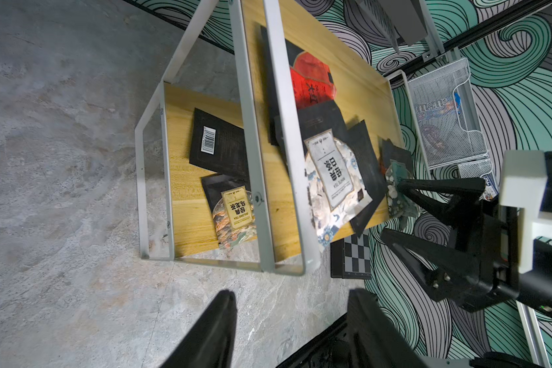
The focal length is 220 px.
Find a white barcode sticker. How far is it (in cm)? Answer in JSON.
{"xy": [207, 146], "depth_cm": 29.0}
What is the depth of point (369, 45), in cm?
68.2
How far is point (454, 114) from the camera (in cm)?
65.0
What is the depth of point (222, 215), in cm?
28.9
